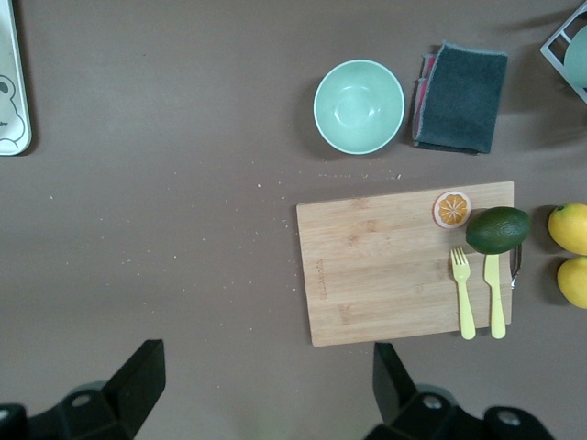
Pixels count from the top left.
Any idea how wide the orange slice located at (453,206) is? about 58 millimetres
